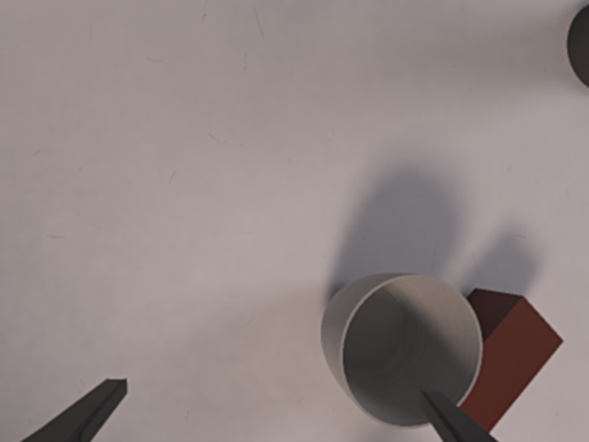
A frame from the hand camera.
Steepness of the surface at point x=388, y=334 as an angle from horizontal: 0 degrees
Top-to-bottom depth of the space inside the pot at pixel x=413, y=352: 8cm
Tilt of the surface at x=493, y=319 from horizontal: 89 degrees
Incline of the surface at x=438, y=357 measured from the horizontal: 82 degrees
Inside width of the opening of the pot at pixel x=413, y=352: 10cm
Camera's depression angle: 76 degrees
